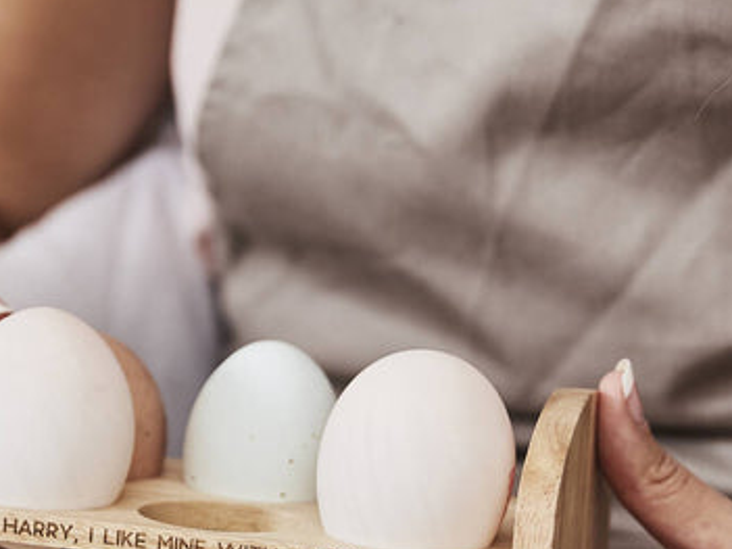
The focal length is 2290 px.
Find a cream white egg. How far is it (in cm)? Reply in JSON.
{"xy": [40, 416], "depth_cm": 55.8}
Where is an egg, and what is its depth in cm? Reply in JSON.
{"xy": [416, 458], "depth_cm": 54.0}
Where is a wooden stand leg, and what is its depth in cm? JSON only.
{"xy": [557, 539], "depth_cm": 52.1}
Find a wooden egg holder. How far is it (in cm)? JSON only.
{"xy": [232, 531], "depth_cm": 57.2}
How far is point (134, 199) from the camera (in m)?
0.82
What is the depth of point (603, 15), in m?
0.61
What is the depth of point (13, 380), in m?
0.56
